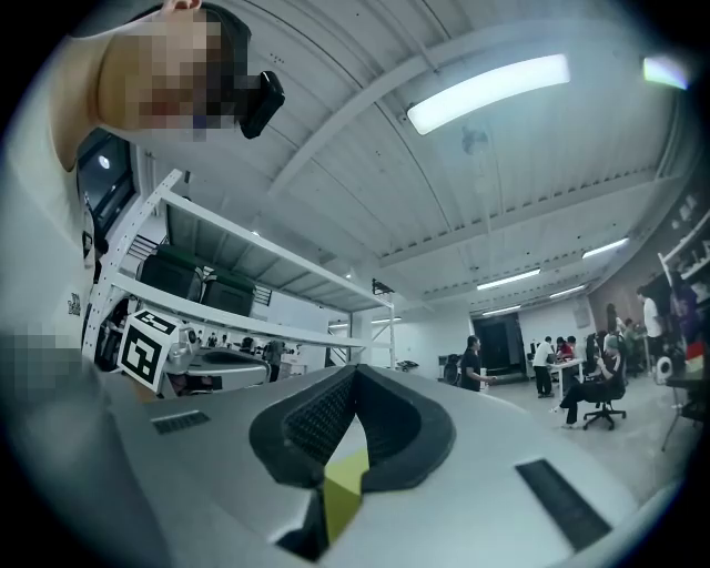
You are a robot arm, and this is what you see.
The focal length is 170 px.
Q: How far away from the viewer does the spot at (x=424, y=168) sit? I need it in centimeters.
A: 134.7 centimeters
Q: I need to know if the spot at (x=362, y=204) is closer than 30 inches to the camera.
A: No
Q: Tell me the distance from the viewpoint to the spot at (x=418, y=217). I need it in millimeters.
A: 1947 millimeters
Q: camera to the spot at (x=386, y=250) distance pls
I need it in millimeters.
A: 2602 millimeters
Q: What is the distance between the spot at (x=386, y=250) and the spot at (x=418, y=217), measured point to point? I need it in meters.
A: 0.777 meters
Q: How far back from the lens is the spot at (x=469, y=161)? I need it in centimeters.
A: 118.9 centimeters
